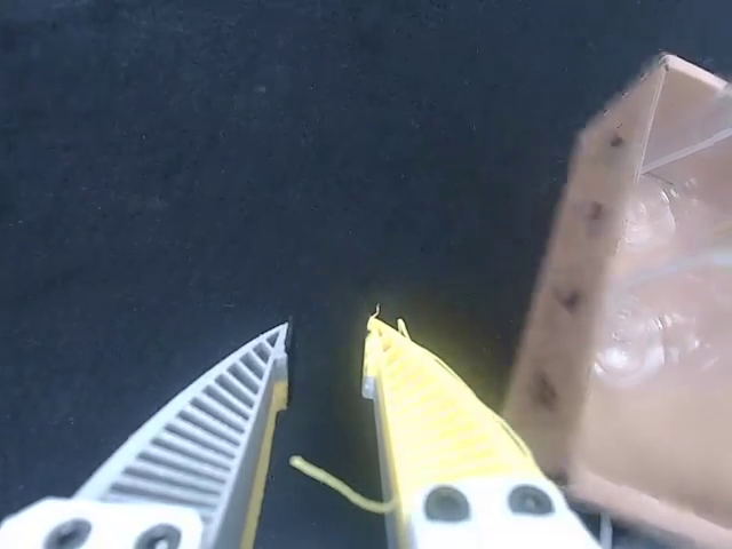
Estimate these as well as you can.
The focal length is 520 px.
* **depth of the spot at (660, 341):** 20.6 centimeters.
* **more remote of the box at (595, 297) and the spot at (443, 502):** The box at (595, 297).
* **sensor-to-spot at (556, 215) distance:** 21.7 centimeters.
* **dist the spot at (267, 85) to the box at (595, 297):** 14.6 centimeters.
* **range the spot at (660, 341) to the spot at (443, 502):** 16.7 centimeters.
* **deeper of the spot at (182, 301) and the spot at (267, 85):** The spot at (267, 85).
